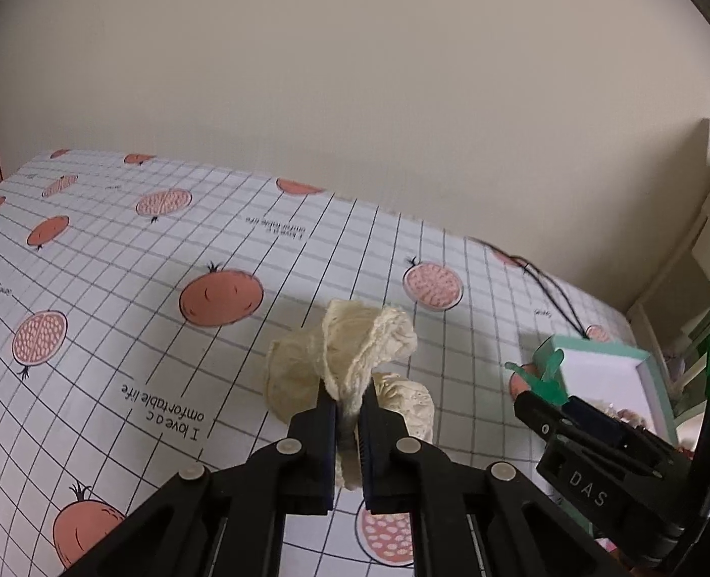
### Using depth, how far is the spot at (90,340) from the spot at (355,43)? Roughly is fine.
Estimated: 43 centimeters.

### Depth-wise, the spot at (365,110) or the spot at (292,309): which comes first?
That's the spot at (292,309).

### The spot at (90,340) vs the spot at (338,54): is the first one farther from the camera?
No.

